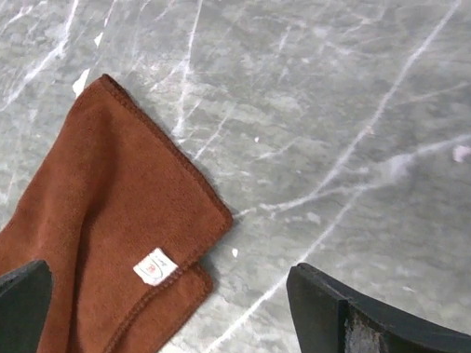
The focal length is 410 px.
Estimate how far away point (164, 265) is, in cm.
26.2
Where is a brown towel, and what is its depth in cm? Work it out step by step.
Position in the image: (120, 202)
Edges: (11, 219), (162, 345)
Size in pixels = √((162 - 11)² + (345 - 219)²) = 197 px
Physical size ≈ 14.5 cm
Distance = focal length · physical size / size in pixels = 410 · 14.5 / 197 = 30.2 cm
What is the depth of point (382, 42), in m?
0.239
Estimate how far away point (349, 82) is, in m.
0.245
